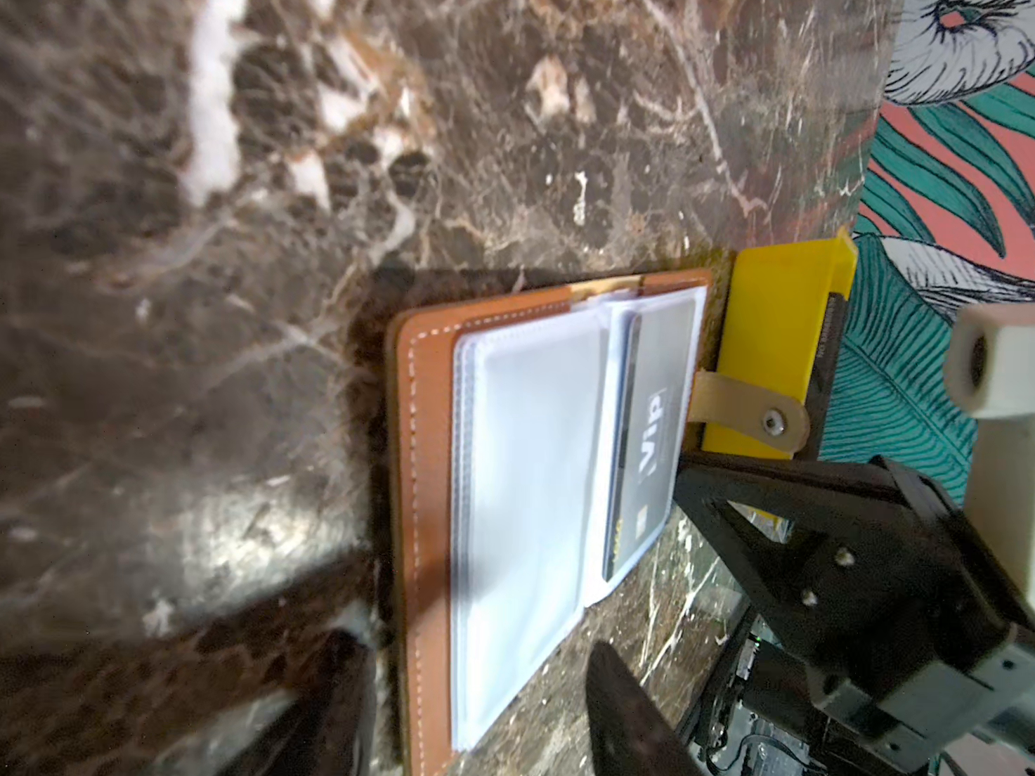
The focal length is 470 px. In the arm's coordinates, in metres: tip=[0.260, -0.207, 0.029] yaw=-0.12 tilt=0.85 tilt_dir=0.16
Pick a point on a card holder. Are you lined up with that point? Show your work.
Card holder: at (530, 502)
Where the gripper would land, going straight down: (442, 649)
Gap right in the image: about 0.029 m
Gap up in the image: about 0.022 m
Image right, in the arm's axes = (cos(yaw), sin(yaw)) = (cos(-0.12), sin(-0.12)) = (0.993, -0.120)
Image up, in the arm's axes = (-sin(yaw), cos(yaw)) = (0.120, 0.993)
Move = gap right * image right + gap up * image up = 0.029 * (0.993, -0.120) + 0.022 * (0.120, 0.993) = (0.031, 0.018) m
Goal = tip + move = (0.260, -0.207) + (0.031, 0.018) = (0.291, -0.189) m
Length of the move = sqrt(0.031^2 + 0.018^2) = 0.036 m
Lined up (within 0.02 m)? 0.036 >= 0.02, so no
